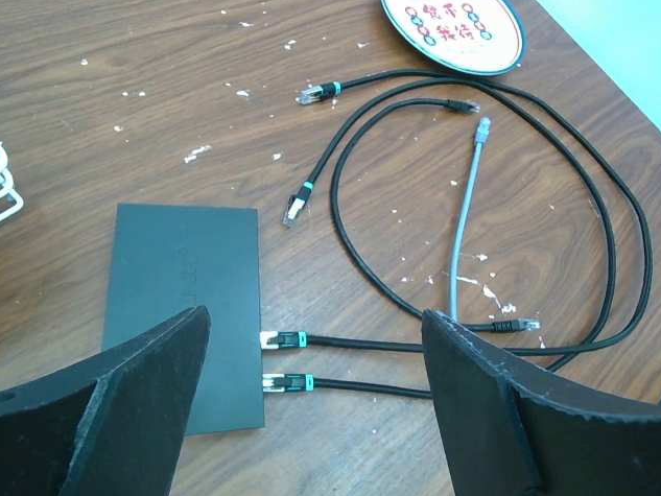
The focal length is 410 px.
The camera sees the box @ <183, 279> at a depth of 28.2 cm.
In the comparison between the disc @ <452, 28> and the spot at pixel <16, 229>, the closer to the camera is the spot at pixel <16, 229>.
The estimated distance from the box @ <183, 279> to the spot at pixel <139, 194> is 9.1 cm.
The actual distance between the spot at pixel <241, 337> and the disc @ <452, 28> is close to 46.7 cm.
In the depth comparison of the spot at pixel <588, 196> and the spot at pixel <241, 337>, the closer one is the spot at pixel <241, 337>.
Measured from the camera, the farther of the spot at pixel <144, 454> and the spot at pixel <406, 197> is the spot at pixel <406, 197>.
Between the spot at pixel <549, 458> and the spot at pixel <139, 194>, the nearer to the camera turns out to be the spot at pixel <549, 458>.
